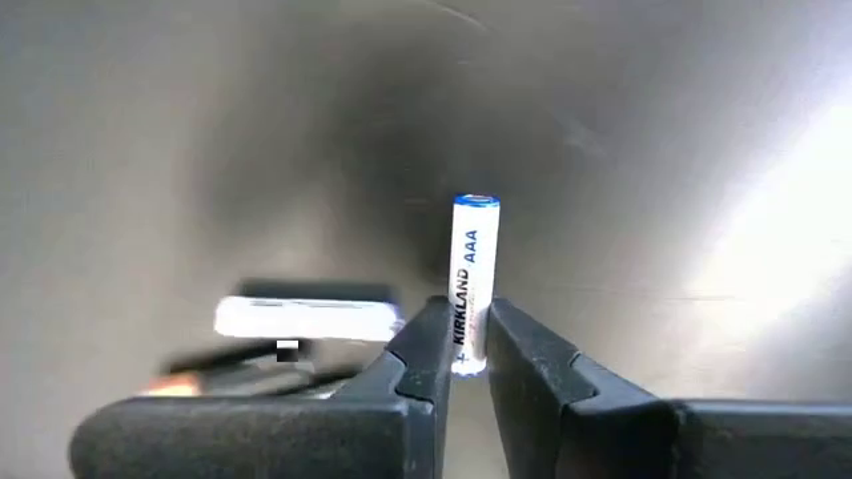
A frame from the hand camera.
To grasp the white battery located at (x=471, y=272), what opening width is needed? Measure in cm.
1.1 centimetres
how long is the white battery located at (x=471, y=272) actually, not in the image
A: 4.6 centimetres
B: 8.6 centimetres
C: 30.2 centimetres
D: 16.1 centimetres
A
Checking: how far is the white battery located at (x=471, y=272) from my camera right now?
A: 21.2 centimetres
B: 2.6 centimetres
C: 10.6 centimetres
D: 5.3 centimetres
C
